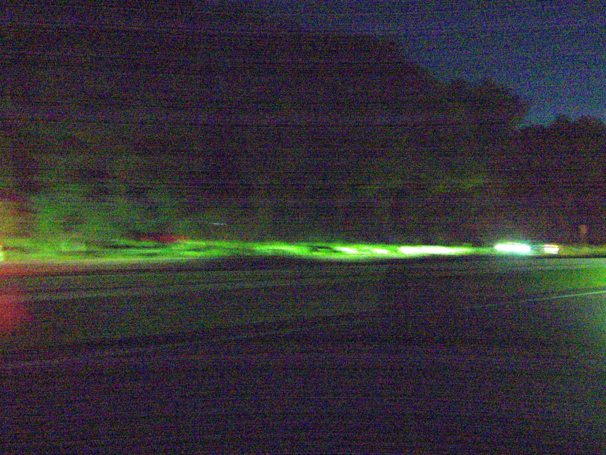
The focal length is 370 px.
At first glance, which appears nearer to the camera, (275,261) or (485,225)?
(275,261)

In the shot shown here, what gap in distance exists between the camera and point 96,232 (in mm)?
22864

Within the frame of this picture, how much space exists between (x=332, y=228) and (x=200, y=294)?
2522cm

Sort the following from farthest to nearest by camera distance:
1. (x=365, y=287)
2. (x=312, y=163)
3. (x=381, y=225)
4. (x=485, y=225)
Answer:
(x=485, y=225) → (x=381, y=225) → (x=312, y=163) → (x=365, y=287)

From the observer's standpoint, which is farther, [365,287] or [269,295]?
[365,287]

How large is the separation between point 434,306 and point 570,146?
5268cm

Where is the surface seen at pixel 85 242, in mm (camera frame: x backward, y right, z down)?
(-22009, -12431, 825)

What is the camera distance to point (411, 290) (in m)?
7.76

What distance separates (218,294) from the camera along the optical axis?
6.15 metres

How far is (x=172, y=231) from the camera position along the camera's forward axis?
25.1 meters

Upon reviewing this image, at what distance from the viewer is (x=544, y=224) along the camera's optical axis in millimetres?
42402

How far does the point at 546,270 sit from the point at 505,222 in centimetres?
3209

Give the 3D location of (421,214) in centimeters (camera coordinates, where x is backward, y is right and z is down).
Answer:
(-3521, 1140, -120)

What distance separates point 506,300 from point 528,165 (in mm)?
46349

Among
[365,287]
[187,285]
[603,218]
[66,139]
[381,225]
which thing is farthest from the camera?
[603,218]

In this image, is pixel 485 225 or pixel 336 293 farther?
pixel 485 225

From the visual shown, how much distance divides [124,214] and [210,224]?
5.44m

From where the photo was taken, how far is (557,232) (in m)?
44.1

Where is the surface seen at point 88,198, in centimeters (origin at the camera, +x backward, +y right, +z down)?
(-2321, -1294, -164)

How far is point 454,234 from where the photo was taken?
36.9m

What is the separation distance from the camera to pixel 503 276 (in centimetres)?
936

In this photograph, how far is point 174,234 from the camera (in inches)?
962

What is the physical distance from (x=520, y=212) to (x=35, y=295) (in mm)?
48023
